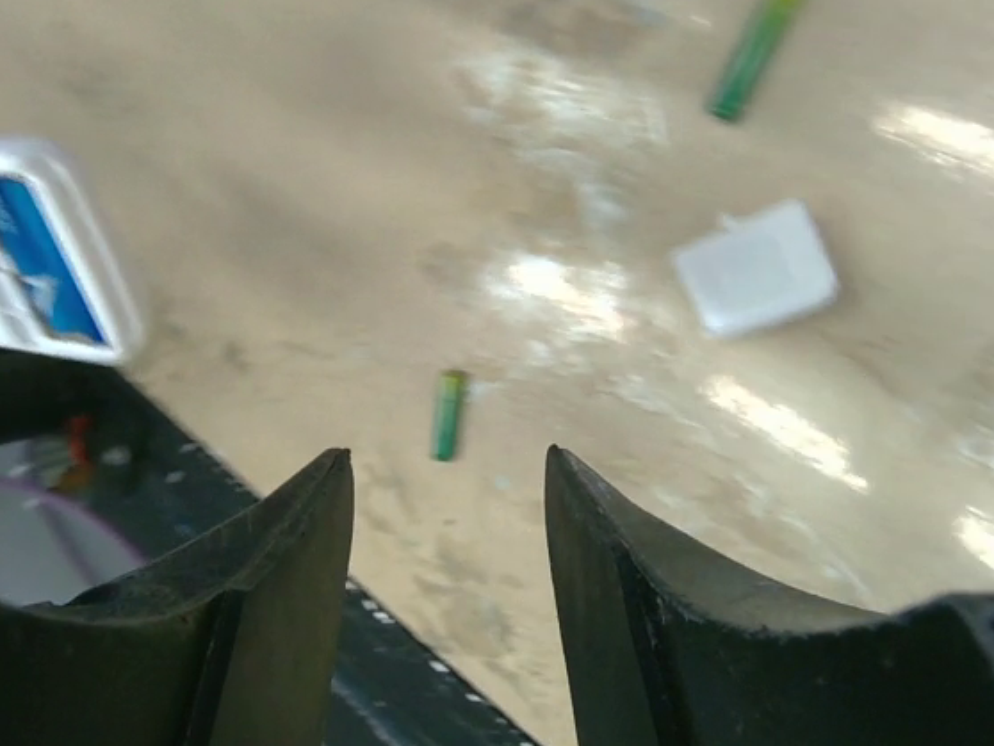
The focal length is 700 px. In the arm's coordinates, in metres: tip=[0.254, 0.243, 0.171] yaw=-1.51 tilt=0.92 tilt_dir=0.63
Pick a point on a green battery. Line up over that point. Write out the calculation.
Green battery: at (781, 2)
Spot straight below the gripper: (675, 381)
Gap right in the image ≈ 0.033 m
Gap up in the image ≈ 0.129 m
Image right, in the arm's axes = (cos(yaw), sin(yaw)) = (cos(-1.51), sin(-1.51)) = (0.061, -0.998)
Image up, in the arm's axes = (-sin(yaw), cos(yaw)) = (0.998, 0.061)
Move = gap right · image right + gap up · image up = 0.033 · (0.061, -0.998) + 0.129 · (0.998, 0.061) = (0.131, -0.025) m
Goal = tip + move = (0.254, 0.243) + (0.131, -0.025) = (0.385, 0.218) m
Length of the move = √(0.131² + (-0.025)²) = 0.133 m
Already lined up (within 0.02 m)? 0.133 ≥ 0.02, so no
